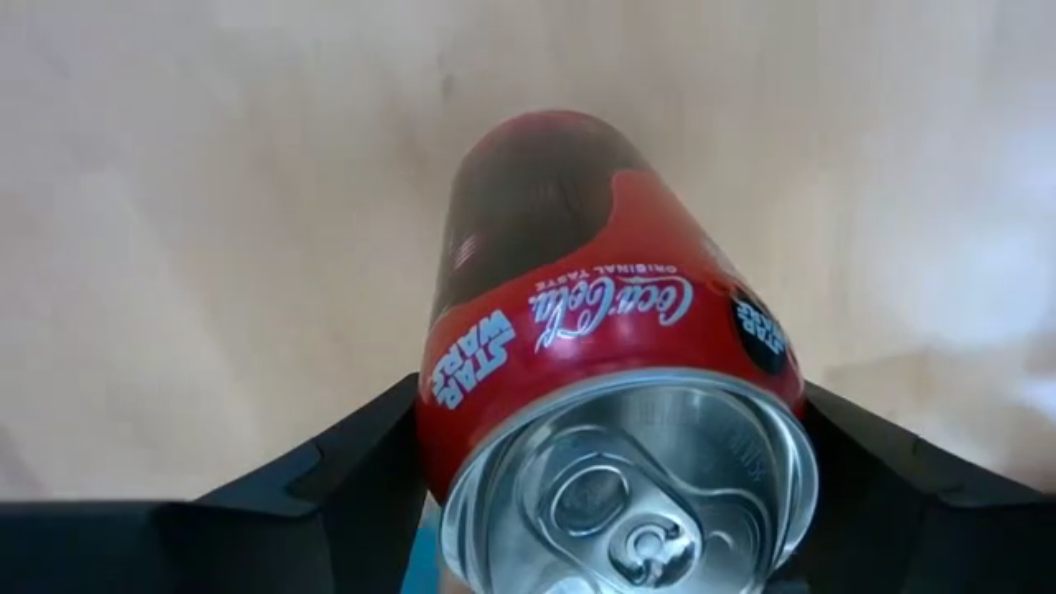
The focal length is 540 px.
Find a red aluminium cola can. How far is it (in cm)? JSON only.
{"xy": [621, 471], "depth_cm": 7.6}
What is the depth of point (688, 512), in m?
0.08
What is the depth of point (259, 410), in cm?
21.6
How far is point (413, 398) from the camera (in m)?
0.09
